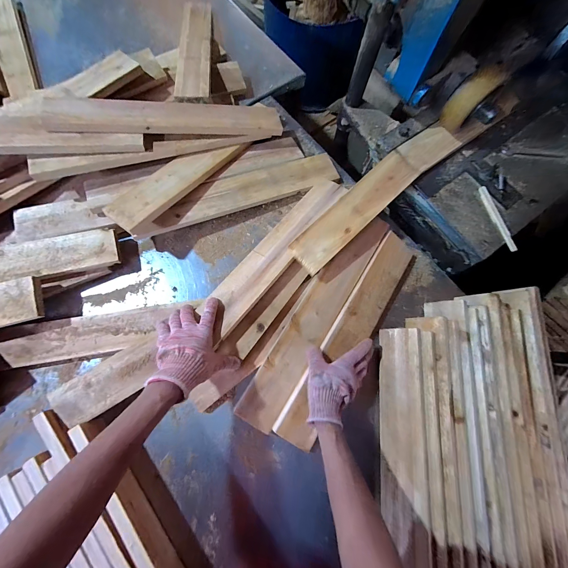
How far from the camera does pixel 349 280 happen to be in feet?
1.841

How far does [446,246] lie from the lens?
603 mm

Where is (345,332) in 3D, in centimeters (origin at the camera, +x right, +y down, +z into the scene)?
(12.5, 9.9, 53.2)

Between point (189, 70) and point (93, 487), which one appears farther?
point (189, 70)

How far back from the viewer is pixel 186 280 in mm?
581

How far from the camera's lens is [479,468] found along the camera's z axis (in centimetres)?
44.5

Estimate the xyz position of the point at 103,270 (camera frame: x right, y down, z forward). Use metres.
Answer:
(-0.374, -0.027, 0.542)

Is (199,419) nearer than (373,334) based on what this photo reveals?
Yes

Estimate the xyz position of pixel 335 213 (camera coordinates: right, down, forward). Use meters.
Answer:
(0.107, -0.145, 0.542)

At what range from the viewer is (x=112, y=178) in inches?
22.29

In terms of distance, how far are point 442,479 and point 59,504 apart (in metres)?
0.529

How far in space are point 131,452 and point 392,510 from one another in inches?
17.34

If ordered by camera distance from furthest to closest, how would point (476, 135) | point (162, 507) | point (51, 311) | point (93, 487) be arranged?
1. point (476, 135)
2. point (51, 311)
3. point (162, 507)
4. point (93, 487)

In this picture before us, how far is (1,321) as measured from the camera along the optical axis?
1.527ft

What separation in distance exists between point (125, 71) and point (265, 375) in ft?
2.407

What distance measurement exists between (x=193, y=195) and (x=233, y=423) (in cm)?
48.0

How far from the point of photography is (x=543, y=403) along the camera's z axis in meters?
0.482

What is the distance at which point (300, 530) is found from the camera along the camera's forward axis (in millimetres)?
467

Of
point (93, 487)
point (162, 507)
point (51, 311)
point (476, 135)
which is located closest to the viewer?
point (93, 487)

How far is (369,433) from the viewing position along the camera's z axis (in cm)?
52.7

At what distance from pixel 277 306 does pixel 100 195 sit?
17.39 inches

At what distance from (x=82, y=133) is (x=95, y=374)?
0.469 m

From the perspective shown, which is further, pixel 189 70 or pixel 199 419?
pixel 189 70
